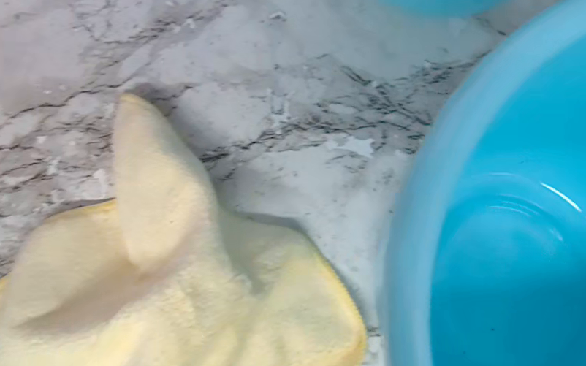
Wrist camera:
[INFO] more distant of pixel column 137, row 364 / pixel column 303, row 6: pixel column 303, row 6
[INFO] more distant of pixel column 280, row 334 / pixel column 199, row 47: pixel column 199, row 47
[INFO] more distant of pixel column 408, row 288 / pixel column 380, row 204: pixel column 380, row 204
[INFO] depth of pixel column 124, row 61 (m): 0.338
